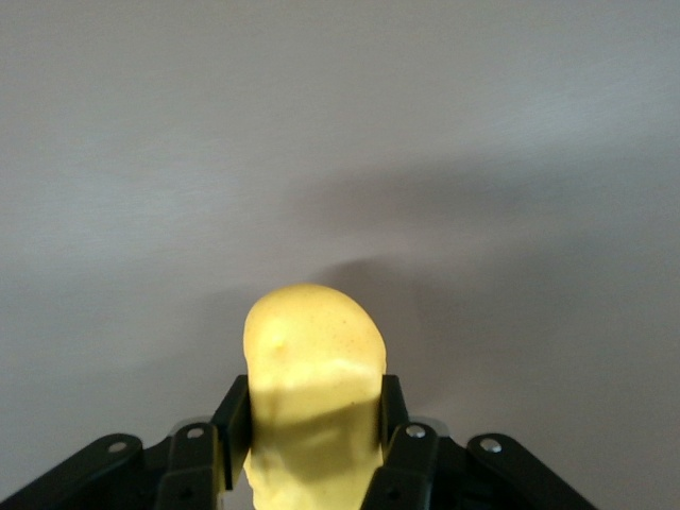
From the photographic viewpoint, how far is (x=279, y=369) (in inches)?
5.33

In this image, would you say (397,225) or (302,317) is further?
(397,225)

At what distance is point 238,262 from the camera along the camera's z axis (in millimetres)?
219

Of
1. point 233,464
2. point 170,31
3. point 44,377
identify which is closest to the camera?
point 233,464

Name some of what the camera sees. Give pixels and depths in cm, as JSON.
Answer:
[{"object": "potato", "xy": [313, 388], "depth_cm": 13.4}]

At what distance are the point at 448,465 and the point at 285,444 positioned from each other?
2.06 inches

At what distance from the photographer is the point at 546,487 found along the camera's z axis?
0.092 m

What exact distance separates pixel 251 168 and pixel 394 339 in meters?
0.119

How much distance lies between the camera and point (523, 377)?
23.0 centimetres

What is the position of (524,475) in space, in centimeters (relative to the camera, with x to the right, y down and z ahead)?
(4.3, 5.1, 9.6)

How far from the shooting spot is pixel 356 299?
223mm

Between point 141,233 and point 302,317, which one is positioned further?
point 141,233

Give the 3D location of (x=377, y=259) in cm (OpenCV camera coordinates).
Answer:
(1.8, 0.0, 22.0)

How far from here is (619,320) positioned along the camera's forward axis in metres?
0.228

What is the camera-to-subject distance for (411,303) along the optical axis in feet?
0.734

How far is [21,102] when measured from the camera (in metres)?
0.206

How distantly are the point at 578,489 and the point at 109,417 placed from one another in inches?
10.75

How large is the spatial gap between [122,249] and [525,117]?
0.222 metres
